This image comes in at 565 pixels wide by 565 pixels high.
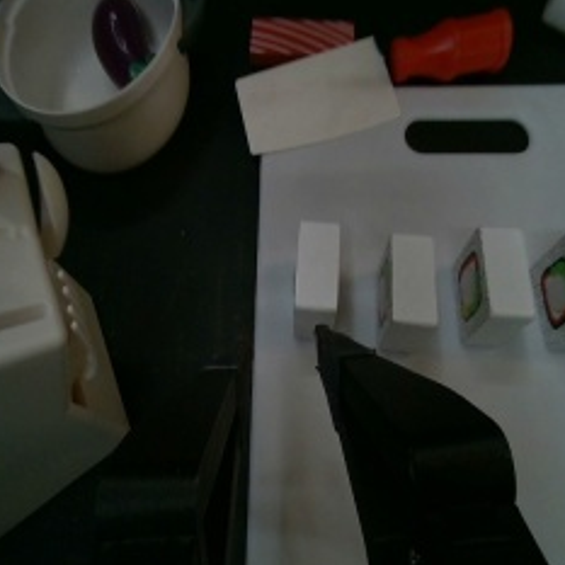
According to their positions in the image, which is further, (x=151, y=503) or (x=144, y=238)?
(x=144, y=238)

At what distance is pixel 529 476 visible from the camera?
0.187 metres

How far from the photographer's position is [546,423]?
194 millimetres

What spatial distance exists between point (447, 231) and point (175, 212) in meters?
0.168

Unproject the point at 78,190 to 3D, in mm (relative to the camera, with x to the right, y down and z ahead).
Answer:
(-134, -46, 248)

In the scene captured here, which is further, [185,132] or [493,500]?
[185,132]

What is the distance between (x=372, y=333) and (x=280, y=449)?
0.070 metres

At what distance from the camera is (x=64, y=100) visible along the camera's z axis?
26.0 centimetres

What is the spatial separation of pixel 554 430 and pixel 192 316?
7.75 inches

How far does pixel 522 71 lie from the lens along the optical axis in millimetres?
269

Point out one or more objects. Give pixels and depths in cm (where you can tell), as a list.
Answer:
- red vegetable (464, 44)
- white cutting board (427, 195): 23.8 cm
- white card (326, 93)

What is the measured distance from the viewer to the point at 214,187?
24.6 centimetres

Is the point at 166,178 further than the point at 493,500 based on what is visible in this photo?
Yes

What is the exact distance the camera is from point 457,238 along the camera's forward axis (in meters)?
0.228

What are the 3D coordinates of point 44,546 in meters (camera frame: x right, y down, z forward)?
(-0.120, 0.100, 0.187)

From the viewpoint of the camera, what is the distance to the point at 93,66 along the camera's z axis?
26.7 cm

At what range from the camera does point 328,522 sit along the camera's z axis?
0.605 feet
